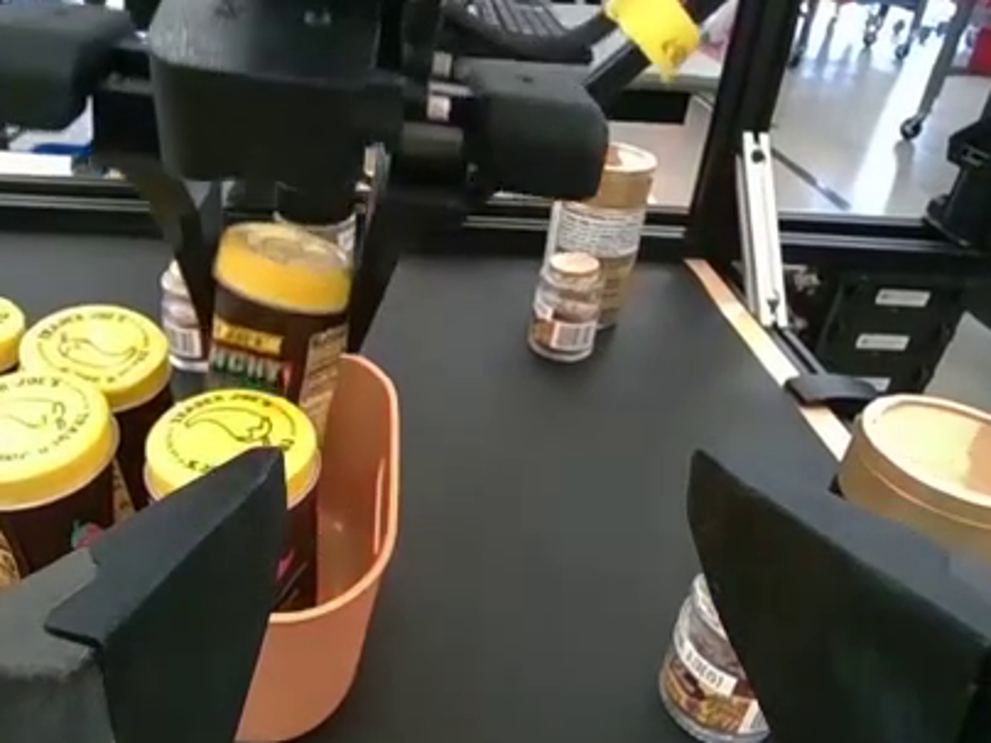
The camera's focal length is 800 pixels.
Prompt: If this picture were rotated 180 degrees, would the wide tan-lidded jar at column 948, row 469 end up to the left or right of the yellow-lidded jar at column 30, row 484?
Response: left

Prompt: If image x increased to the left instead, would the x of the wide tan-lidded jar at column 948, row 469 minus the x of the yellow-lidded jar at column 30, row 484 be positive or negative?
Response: negative

